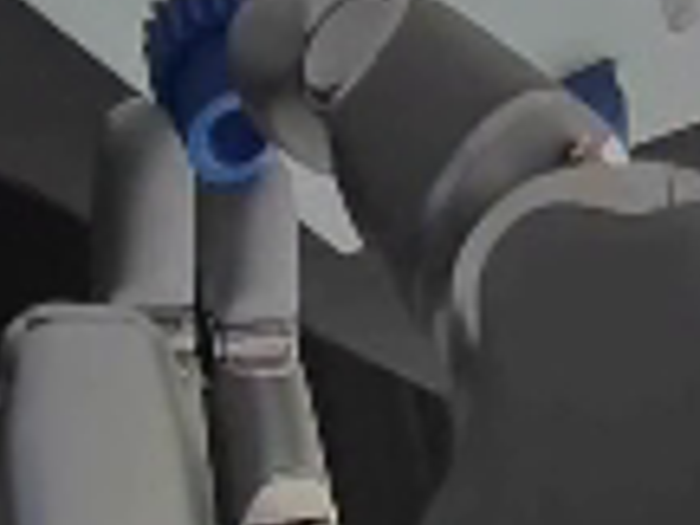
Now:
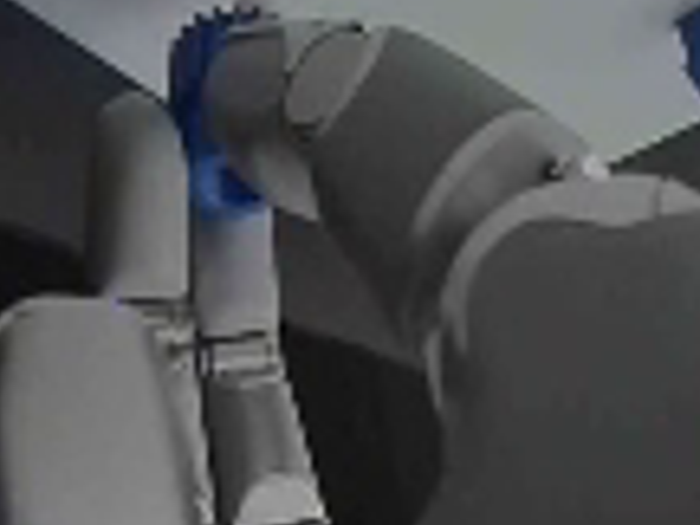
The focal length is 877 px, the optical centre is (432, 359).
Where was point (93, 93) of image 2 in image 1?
[99, 95]
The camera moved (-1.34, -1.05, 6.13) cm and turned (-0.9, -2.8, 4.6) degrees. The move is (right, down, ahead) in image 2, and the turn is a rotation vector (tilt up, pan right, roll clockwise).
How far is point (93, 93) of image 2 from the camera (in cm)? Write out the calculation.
Same point in image 1: (99, 95)
Lens distortion: too large to triangulate
Depth ≈ 15.9 cm
